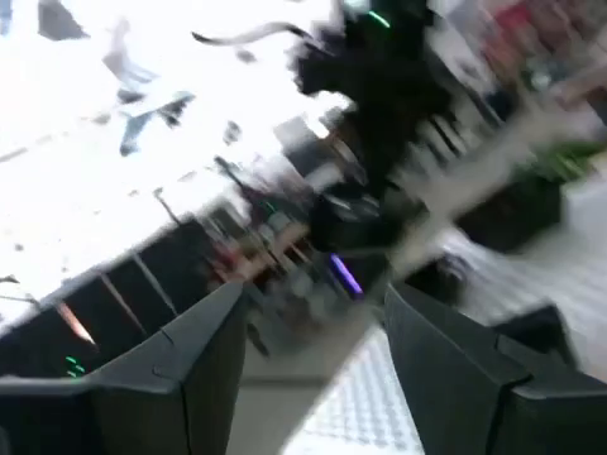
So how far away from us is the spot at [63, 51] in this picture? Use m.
About 2.340 m.
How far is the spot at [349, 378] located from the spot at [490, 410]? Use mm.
Close to 292 mm.
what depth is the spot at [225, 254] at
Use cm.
The camera is 375.8 cm from the spot at [225, 254].
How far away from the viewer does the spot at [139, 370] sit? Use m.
0.059 m from the camera.
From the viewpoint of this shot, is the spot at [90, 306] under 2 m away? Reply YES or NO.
NO
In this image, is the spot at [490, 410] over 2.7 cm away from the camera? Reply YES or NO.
YES
